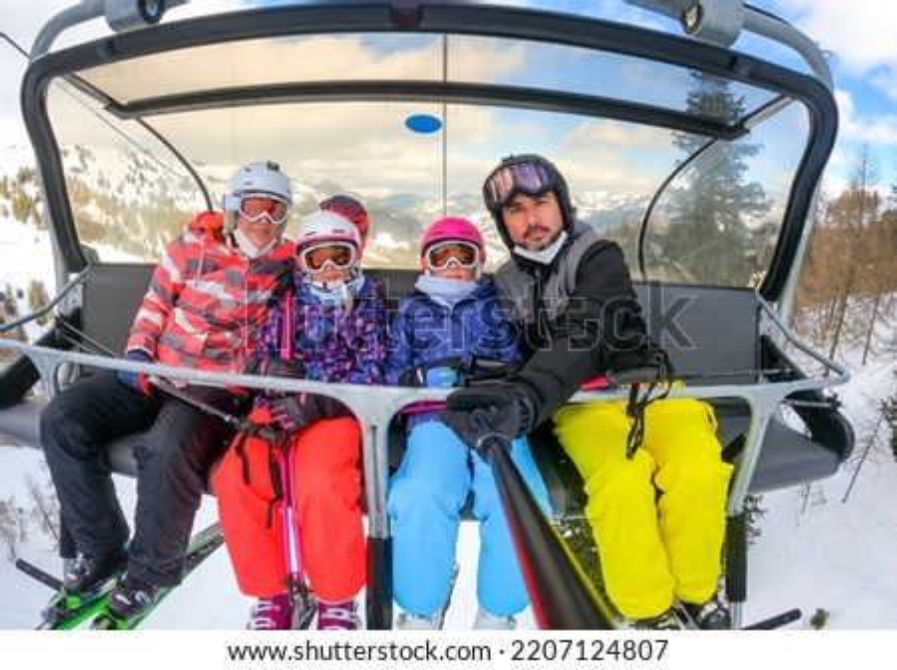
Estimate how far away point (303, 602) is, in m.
2.354
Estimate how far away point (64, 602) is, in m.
2.566
